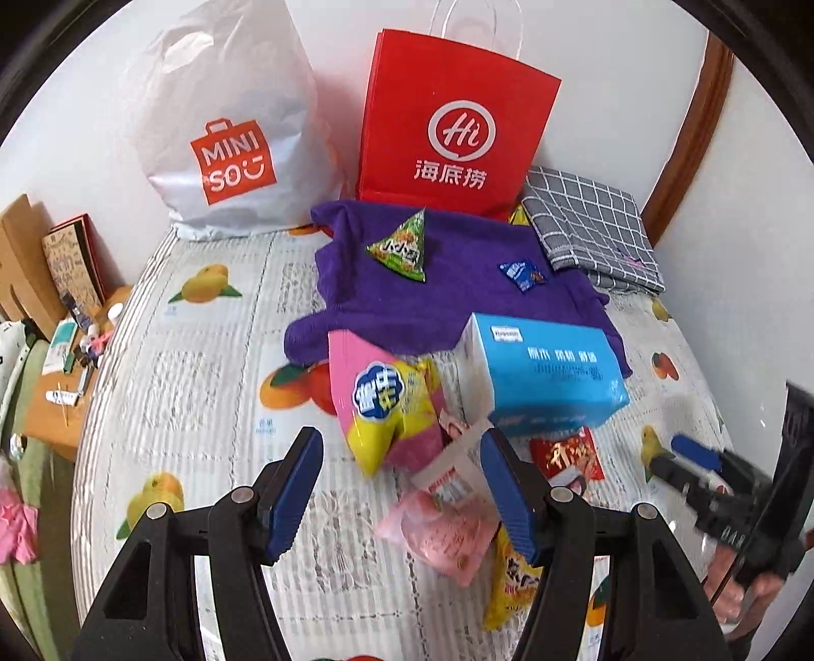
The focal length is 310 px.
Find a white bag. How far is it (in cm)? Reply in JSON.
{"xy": [229, 127], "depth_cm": 22.3}
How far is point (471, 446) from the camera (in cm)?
19.9
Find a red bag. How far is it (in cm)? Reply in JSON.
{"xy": [453, 117], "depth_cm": 28.6}
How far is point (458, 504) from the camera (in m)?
0.189
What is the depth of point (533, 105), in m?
0.271
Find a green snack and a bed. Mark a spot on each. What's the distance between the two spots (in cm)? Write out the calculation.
Green snack: at (402, 249), depth ≈ 31.9 cm
Bed: at (204, 366), depth ≈ 23.9 cm
Gap in the image plane ≈ 21.5 cm
Depth gap = 31.9 − 23.9 = 8.0 cm
Distance = √(gap in the image plane² + depth gap²) = √(21.5² + 8.0²) = 22.9 cm
